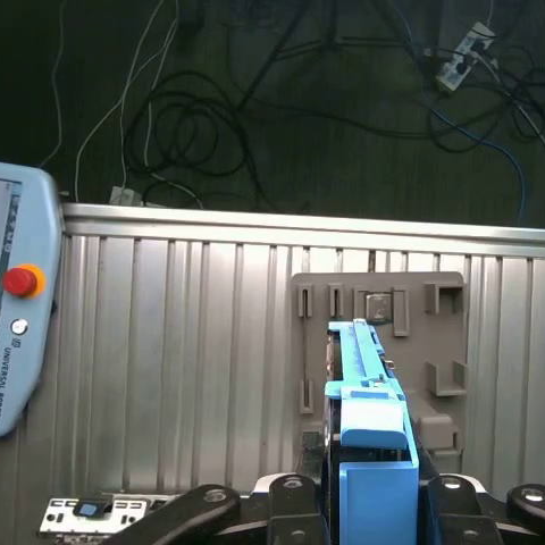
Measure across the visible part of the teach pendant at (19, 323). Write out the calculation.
Real span ≈ 27.7 cm
Opposite edges: (19, 166), (19, 419)
Apparent span = 419 - 166 = 253 px
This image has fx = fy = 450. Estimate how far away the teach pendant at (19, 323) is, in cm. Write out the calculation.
Distance from the camera = focal length · real span / apparent span = 450 · 27.7 / 253 = 49.3 cm
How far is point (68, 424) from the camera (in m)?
0.52
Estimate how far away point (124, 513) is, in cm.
39.6
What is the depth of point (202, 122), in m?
1.35
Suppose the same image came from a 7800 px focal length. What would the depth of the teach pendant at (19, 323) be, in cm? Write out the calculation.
Distance from the camera = focal length · real span / apparent span = 7800 · 27.7 / 253 = 854.0 cm
